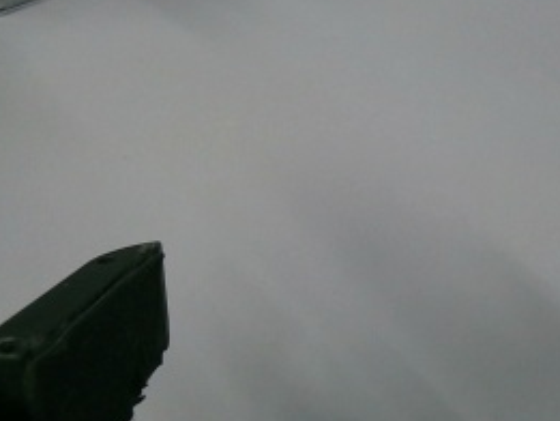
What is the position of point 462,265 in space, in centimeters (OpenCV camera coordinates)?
(6.4, 1.9, 15.5)

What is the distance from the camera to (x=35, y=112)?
0.788ft

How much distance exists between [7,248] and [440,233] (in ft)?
0.531

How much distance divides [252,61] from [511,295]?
0.563 ft

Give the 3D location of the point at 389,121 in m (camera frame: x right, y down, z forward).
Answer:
(0.049, -0.040, 0.206)

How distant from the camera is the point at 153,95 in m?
0.238

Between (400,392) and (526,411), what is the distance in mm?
36

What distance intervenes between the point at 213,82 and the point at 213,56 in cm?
2.2

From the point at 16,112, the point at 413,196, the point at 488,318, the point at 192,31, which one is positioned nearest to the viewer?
the point at 488,318

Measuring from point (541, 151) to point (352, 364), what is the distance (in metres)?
0.120

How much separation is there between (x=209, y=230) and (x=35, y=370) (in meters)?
0.122

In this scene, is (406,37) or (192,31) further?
(192,31)

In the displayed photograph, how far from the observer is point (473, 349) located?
0.136 meters

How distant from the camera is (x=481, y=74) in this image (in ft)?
0.719

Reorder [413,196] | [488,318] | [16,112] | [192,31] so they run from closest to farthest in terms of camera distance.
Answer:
[488,318]
[413,196]
[16,112]
[192,31]

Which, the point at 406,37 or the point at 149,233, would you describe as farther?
the point at 406,37

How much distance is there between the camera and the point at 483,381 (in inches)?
5.11

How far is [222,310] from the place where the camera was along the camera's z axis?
0.519ft

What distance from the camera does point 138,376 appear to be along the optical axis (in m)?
0.081

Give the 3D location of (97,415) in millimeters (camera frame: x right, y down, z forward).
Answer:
(-26, 30, 71)

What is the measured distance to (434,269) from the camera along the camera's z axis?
0.511 feet

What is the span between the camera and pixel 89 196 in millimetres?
200

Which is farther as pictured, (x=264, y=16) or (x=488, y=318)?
(x=264, y=16)
